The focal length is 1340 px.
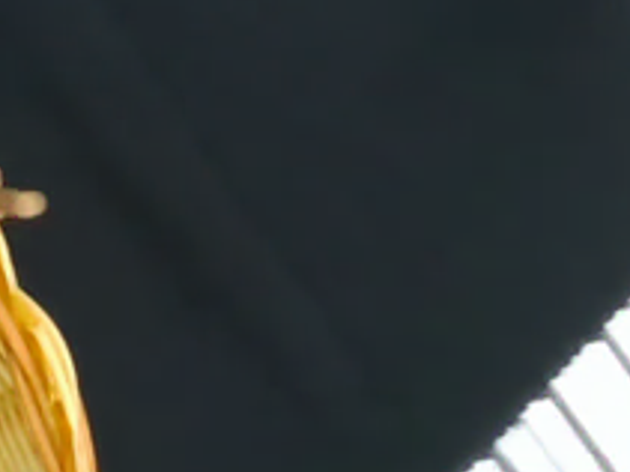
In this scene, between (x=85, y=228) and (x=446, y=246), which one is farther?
(x=446, y=246)

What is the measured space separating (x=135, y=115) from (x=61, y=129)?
34mm

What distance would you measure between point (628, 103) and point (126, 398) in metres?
0.288

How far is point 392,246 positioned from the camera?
24.86 inches

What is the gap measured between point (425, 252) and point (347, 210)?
0.148ft

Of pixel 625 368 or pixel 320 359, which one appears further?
pixel 625 368

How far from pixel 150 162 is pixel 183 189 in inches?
0.75

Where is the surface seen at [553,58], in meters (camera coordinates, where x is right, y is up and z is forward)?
(0.111, 0.084, 0.664)

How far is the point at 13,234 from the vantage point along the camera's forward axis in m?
0.547

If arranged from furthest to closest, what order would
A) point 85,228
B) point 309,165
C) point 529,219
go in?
point 529,219, point 309,165, point 85,228

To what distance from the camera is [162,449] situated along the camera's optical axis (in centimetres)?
58.6

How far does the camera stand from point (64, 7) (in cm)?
55.2

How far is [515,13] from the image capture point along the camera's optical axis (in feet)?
2.141

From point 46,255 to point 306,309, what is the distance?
0.409 ft

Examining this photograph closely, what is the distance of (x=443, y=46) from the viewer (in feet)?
2.086

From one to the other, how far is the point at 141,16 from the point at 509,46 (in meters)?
0.183

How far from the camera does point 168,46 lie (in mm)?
574

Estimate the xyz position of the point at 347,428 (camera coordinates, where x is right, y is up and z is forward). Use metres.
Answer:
(0.015, -0.088, 0.628)

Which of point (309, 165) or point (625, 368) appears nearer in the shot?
point (309, 165)

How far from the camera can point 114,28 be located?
1.844 feet

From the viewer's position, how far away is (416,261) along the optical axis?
638 millimetres

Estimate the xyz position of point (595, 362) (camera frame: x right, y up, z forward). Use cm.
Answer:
(13.5, -6.2, 69.1)

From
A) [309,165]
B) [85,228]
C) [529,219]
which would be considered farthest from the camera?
[529,219]
